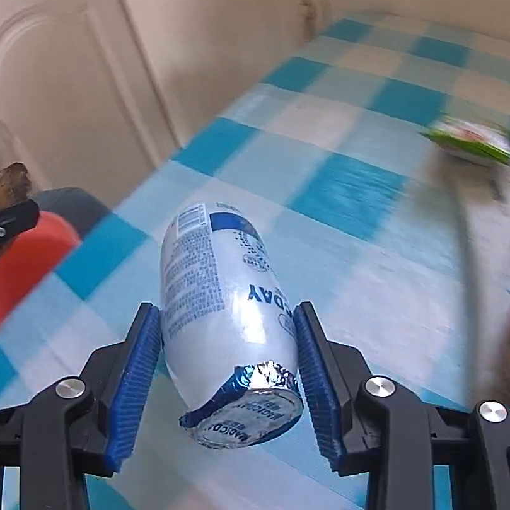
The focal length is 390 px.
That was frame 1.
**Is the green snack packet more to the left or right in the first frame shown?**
Right

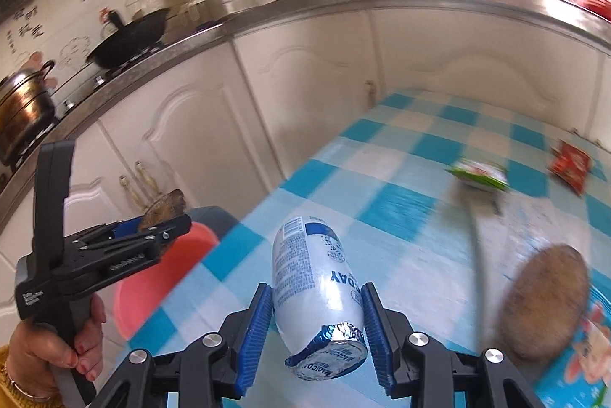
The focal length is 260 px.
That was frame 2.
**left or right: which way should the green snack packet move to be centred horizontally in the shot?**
Left

